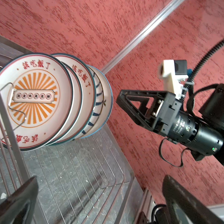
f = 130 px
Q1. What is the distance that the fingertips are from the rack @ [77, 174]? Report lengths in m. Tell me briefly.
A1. The gap is 0.296 m.

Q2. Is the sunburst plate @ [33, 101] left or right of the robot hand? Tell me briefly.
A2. Left, that's it.

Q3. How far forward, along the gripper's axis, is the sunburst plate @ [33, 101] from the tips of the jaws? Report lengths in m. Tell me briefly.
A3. 0.169 m along the approach axis.

